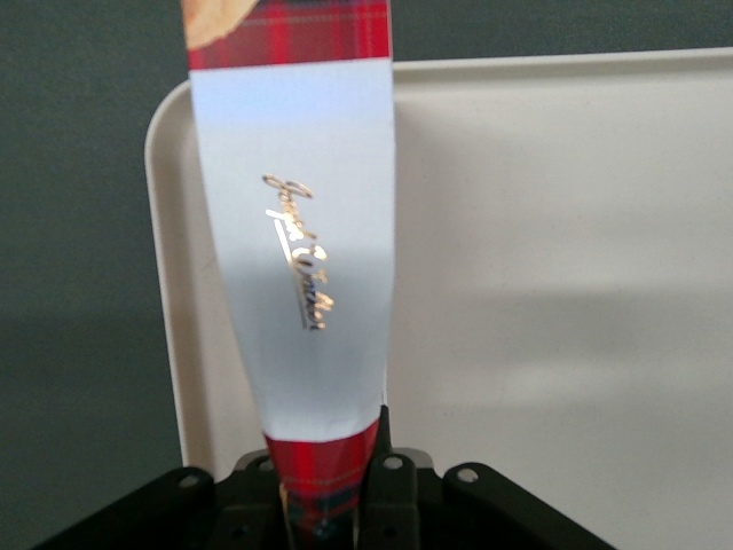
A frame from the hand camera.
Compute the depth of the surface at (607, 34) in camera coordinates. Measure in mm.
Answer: roughly 181 mm
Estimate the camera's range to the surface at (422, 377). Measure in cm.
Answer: roughly 20.4 cm
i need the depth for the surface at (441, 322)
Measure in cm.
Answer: roughly 19.9 cm
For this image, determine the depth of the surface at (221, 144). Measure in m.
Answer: roughly 0.072 m
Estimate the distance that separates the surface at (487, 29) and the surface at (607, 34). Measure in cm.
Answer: roughly 4.9 cm
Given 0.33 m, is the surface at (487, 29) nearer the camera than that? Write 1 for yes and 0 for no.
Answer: 1
